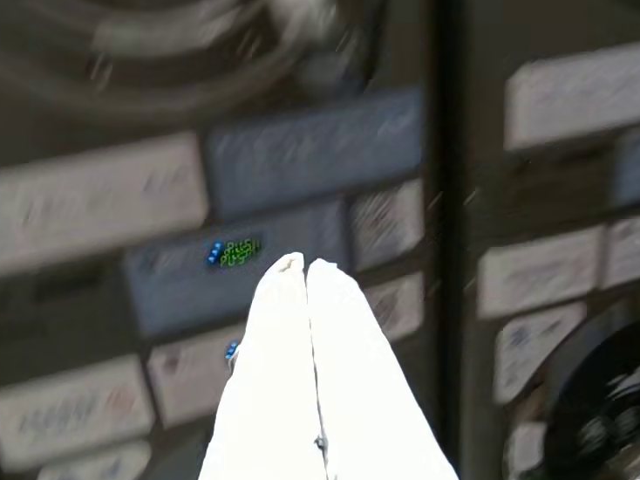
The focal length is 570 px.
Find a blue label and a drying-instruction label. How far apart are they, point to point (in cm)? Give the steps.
Blue label: pixel (292, 158), depth ≈ 67.0 cm
Drying-instruction label: pixel (79, 408), depth ≈ 70.7 cm
Offset in the image plane ≈ 39.7 cm
Depth offset = 70.7 - 67.0 = 3.7 cm
Total distance = √(offset in the image plane² + depth offset²) = √(39.7² + 3.7²) = 39.9 cm
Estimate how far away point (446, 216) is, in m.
0.83
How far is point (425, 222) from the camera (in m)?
0.79
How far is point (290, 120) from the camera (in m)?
0.65
